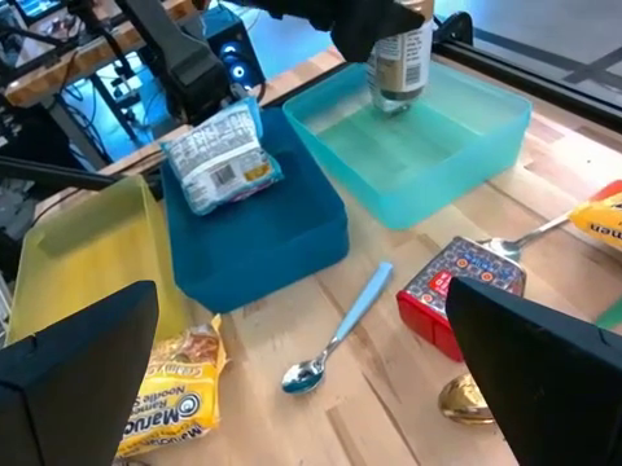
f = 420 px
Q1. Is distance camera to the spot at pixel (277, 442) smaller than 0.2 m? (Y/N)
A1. N

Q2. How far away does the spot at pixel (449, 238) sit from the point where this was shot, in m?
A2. 0.437 m

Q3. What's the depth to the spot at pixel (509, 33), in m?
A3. 2.209 m

